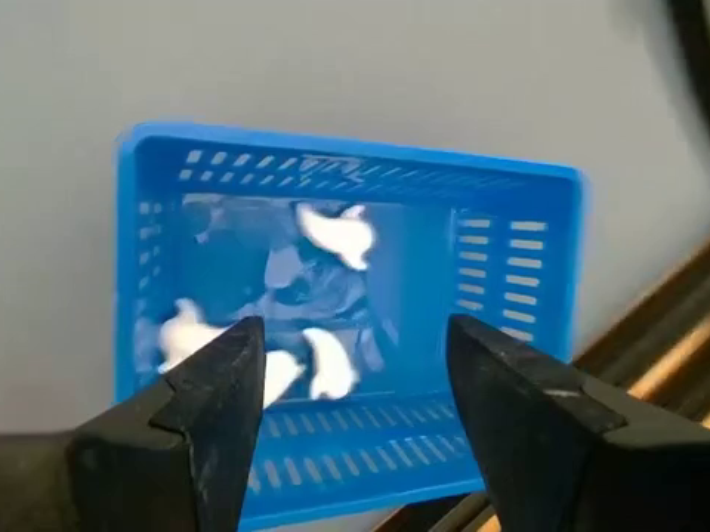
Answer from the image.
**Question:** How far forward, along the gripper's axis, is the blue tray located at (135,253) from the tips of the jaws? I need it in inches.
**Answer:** 0.8

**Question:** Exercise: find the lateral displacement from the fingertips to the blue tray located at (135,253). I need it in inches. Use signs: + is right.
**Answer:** -2.2

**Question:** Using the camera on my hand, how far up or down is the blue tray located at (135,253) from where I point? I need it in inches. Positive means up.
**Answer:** 0.6

